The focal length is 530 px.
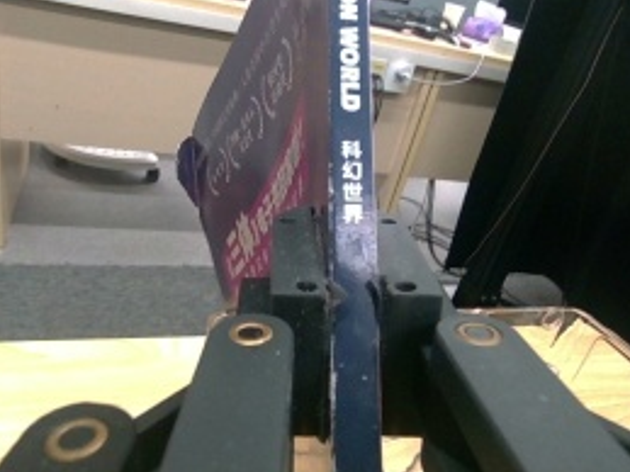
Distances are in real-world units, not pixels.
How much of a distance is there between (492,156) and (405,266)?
1526 mm

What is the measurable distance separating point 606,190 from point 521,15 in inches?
35.52

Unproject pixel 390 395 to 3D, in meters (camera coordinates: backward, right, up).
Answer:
(-0.083, 0.011, -0.025)

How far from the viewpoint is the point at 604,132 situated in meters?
1.406

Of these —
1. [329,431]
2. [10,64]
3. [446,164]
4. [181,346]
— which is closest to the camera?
[329,431]

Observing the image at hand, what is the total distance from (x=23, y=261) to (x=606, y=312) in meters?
1.555

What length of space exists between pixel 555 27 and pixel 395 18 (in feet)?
1.554

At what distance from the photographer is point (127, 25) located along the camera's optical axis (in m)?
1.197

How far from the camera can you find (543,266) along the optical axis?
164.4cm

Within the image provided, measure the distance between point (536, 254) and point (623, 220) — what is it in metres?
0.261

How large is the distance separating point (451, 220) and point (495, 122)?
645 mm

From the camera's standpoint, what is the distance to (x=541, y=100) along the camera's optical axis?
143.8 centimetres

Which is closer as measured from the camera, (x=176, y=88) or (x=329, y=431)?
(x=329, y=431)

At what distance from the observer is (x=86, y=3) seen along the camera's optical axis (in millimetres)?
1121

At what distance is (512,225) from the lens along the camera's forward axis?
1532 millimetres

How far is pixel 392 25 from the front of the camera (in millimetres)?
1566

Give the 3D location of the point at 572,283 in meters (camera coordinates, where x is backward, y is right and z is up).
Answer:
(-1.574, 0.740, -0.136)

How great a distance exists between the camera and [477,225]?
1.617 m

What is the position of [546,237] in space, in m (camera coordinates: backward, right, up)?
(-1.585, 0.670, -0.003)

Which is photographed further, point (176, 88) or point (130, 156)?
point (130, 156)

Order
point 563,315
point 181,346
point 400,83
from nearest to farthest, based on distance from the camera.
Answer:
point 563,315 → point 181,346 → point 400,83

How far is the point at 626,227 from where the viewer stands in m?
1.408

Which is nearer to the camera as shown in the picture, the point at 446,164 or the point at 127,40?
the point at 127,40
